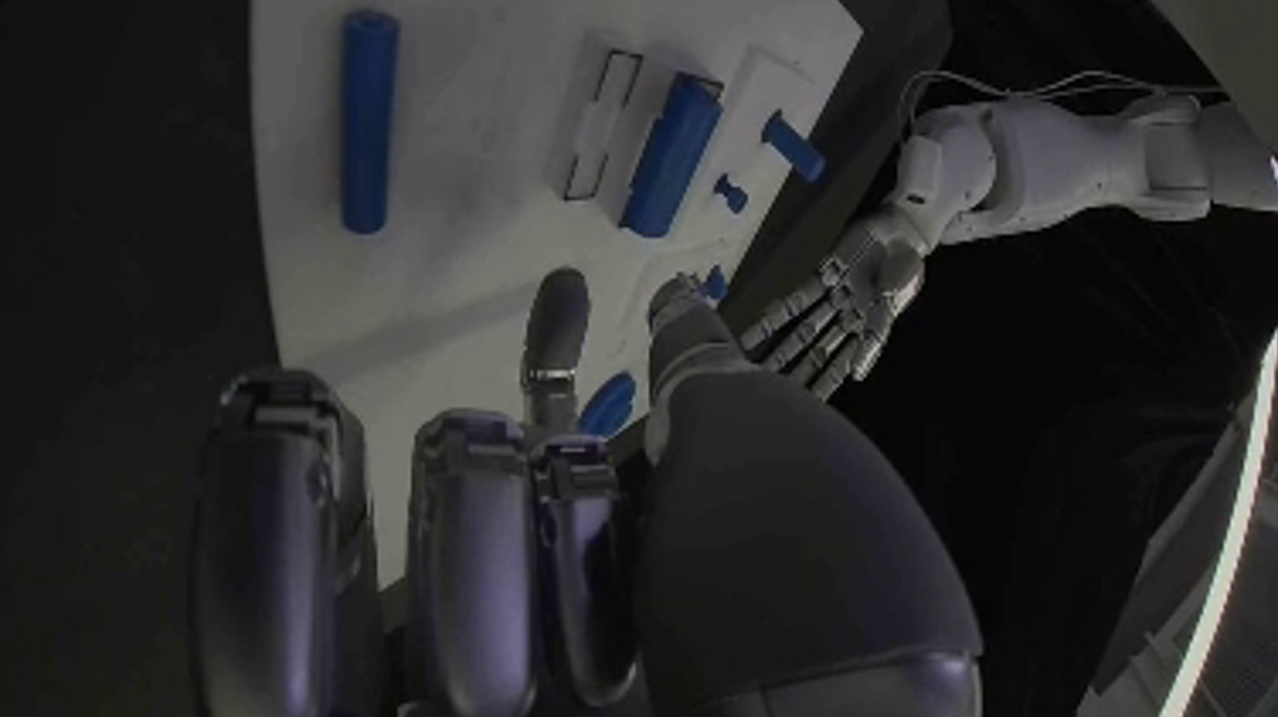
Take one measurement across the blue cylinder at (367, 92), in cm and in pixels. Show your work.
True span: about 5.1 cm
Edge pixels: (358, 232), (373, 12)
Apparent span = sqrt((373 - 358)^2 + (232 - 12)^2) = 221 px
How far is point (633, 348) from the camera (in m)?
0.370
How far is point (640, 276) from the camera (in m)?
0.301
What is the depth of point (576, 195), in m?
0.189
